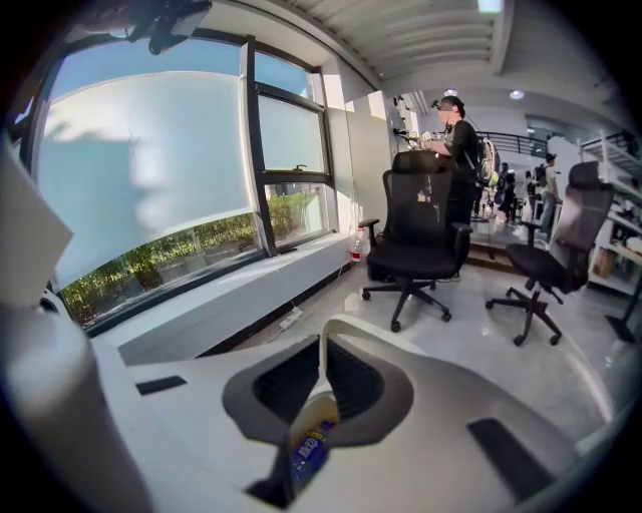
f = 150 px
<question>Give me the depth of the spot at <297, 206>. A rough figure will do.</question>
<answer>152 centimetres.</answer>
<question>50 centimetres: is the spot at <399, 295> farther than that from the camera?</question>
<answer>Yes.</answer>
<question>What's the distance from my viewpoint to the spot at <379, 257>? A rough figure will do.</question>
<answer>86 centimetres.</answer>
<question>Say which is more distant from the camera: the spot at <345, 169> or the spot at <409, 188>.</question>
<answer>The spot at <345, 169>.</answer>
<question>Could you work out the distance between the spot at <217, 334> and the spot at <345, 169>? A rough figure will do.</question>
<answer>180 centimetres.</answer>
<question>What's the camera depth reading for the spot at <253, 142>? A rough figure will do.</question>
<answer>90 centimetres.</answer>
